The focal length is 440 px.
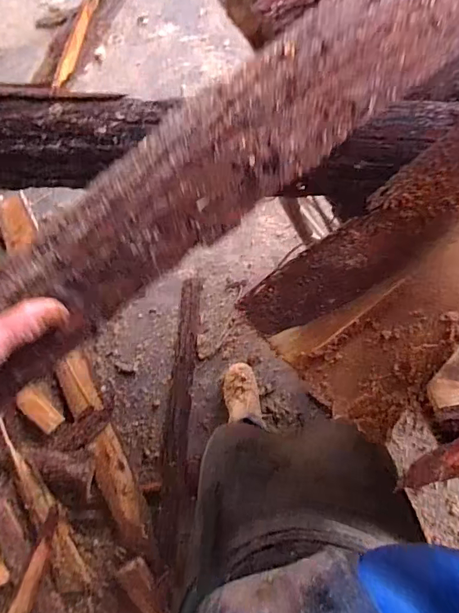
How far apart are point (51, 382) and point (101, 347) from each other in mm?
205

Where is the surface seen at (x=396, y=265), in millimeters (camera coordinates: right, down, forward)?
(161, -39, 424)

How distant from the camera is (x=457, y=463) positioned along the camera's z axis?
1.709ft

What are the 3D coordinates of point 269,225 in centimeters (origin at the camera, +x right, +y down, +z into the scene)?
(12.1, -24.5, 132.5)

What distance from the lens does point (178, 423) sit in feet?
4.303

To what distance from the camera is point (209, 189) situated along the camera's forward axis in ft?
1.066

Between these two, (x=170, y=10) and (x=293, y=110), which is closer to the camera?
(x=293, y=110)

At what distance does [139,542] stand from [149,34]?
1523mm

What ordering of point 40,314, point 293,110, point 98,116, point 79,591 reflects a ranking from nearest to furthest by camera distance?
point 40,314 → point 293,110 → point 98,116 → point 79,591

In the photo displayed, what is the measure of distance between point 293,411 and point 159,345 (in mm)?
444

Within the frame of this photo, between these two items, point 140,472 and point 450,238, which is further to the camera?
point 140,472

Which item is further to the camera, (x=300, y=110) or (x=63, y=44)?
(x=63, y=44)

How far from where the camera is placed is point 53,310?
0.305 m

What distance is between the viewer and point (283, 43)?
1.086ft

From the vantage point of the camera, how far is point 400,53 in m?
0.338

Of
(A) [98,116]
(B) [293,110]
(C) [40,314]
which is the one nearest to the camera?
(C) [40,314]

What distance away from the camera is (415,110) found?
1.383 feet

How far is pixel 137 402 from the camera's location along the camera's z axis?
4.384ft

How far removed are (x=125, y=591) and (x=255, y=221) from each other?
45.80 inches

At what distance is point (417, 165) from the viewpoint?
0.412 meters

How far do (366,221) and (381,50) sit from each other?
0.141 m

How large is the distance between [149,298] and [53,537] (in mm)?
763

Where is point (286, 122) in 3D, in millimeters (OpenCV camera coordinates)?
(43, -137, 328)
